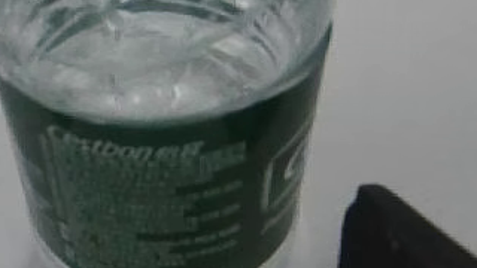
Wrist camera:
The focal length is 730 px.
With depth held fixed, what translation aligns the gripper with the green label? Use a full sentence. In the plane perpendicular to the gripper's axis, the tool must move to align with the green label by 0.1 in to the right and 0.1 in up.
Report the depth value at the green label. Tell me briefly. The depth of the green label is 4.6 in.
